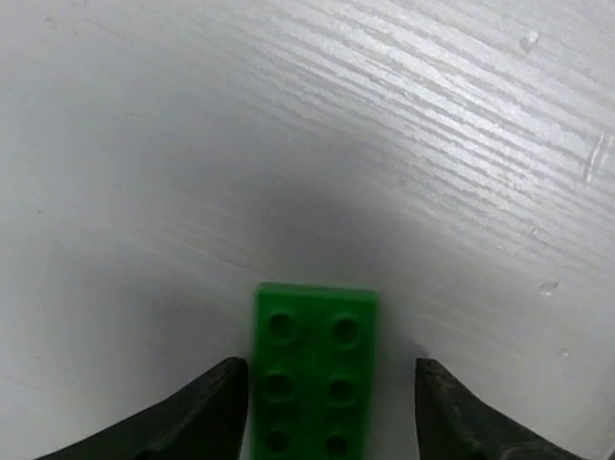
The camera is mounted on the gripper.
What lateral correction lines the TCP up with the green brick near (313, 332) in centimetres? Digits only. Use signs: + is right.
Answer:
-0.3
